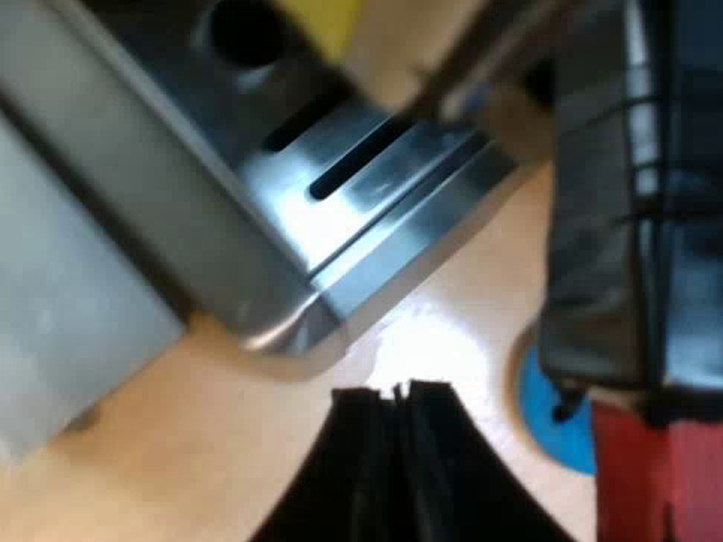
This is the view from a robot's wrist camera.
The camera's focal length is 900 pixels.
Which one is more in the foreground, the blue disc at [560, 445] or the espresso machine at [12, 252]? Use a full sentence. When the blue disc at [560, 445] and the espresso machine at [12, 252] are compared by distance to the camera, the closer is the espresso machine.
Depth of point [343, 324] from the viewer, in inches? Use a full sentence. Seen from the camera, point [343, 324] lies at a depth of 8.6 in.
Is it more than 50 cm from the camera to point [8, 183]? nope
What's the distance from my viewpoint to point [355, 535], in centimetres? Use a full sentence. From where the picture was taken, point [355, 535] is about 8.3 cm away.
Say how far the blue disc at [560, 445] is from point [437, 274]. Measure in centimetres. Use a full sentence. The real-world distance between the blue disc at [560, 445] and point [437, 274] is approximately 6.3 cm.
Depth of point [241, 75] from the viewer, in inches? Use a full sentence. In this image, the depth of point [241, 75] is roughly 8.5 in.
